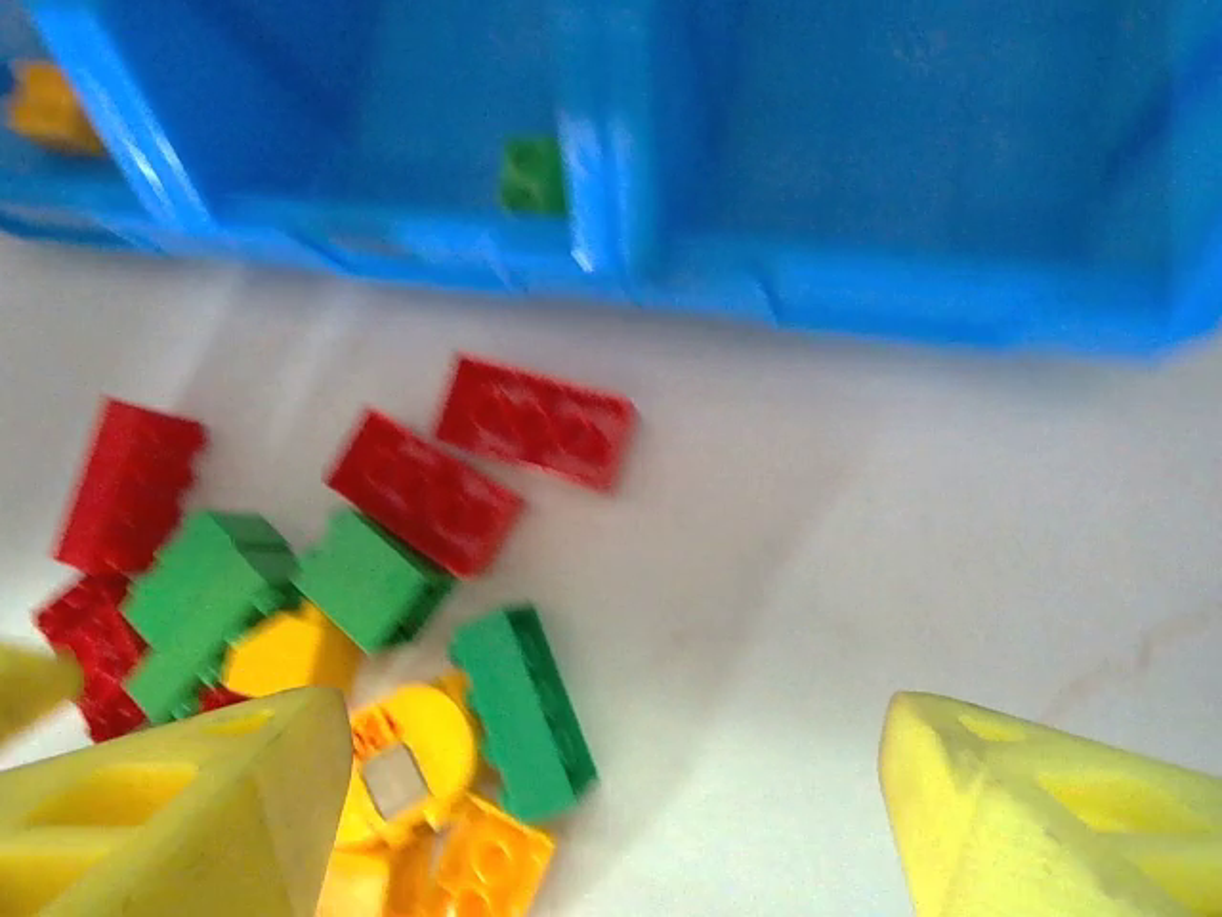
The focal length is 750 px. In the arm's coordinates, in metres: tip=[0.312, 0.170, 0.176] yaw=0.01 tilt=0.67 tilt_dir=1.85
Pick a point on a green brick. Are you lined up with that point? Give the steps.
Green brick: at (533, 170)
Spot straight below the gripper: (713, 642)
Offset right in the image ~ -0.055 m
Offset up in the image ~ 0.157 m
Image right, in the arm's axes = (cos(yaw), sin(yaw)) = (cos(0.01), sin(0.01)) = (1.000, 0.010)
Image up, in the arm's axes = (-sin(yaw), cos(yaw)) = (-0.010, 1.000)
Move = offset right * image right + offset up * image up = -0.055 * (1.000, 0.010) + 0.157 * (-0.010, 1.000) = (-0.057, 0.156) m
Target = tip + move = (0.312, 0.170) + (-0.057, 0.156) = (0.255, 0.326) m
Distance to move = sqrt((-0.057)**2 + 0.156**2) = 0.166 m
Lined up (within 0.02 m)? 0.166 >= 0.02, so no
